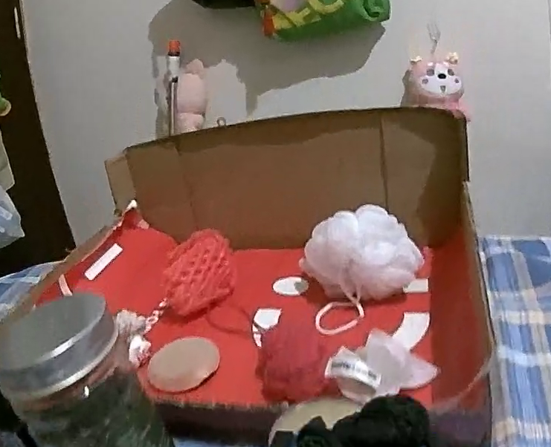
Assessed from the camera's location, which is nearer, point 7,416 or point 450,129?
point 7,416

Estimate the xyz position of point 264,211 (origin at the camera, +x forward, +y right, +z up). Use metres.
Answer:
(0.467, -0.011, 0.012)

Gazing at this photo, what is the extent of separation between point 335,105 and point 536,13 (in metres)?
0.63

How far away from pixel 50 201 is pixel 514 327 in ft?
5.63

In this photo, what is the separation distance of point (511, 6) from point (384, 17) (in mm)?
352

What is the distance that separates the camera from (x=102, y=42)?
1.41 metres

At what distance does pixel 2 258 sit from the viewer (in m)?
1.38

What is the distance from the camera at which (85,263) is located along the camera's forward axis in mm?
421

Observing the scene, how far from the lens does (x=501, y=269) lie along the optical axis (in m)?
0.36

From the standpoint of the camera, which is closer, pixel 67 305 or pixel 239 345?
pixel 67 305

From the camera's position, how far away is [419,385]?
24.5 cm

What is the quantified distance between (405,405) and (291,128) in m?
0.35

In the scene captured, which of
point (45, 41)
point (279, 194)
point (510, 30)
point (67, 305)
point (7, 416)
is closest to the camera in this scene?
point (67, 305)

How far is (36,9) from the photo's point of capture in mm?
1415

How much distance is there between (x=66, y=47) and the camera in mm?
1444

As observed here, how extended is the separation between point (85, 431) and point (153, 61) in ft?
4.63

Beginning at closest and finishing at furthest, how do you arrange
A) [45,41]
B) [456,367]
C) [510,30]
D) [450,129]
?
[456,367]
[450,129]
[510,30]
[45,41]

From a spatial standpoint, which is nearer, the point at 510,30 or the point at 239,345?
the point at 239,345

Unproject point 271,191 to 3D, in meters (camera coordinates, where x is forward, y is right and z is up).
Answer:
(0.458, -0.005, 0.032)

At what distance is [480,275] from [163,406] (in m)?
0.19

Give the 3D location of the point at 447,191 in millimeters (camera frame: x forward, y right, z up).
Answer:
(398, 154, 34)

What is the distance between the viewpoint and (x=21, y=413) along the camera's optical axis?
0.15 m

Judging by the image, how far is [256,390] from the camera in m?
0.28
